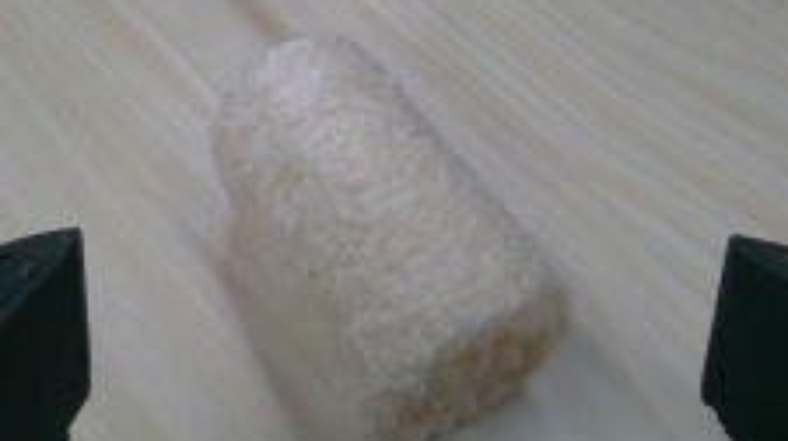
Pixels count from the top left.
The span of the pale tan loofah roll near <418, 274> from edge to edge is 4.4 cm.
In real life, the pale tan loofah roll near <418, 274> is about 8.8 cm long.
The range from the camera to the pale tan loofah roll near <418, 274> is 13.6 cm.
